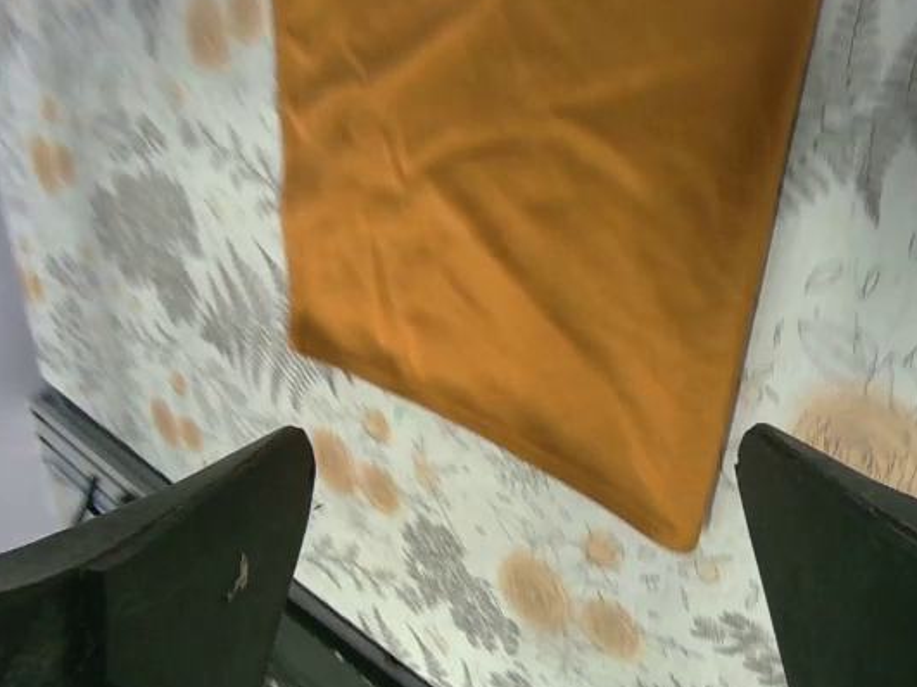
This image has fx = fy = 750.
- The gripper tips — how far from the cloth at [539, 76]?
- about 0.156 metres
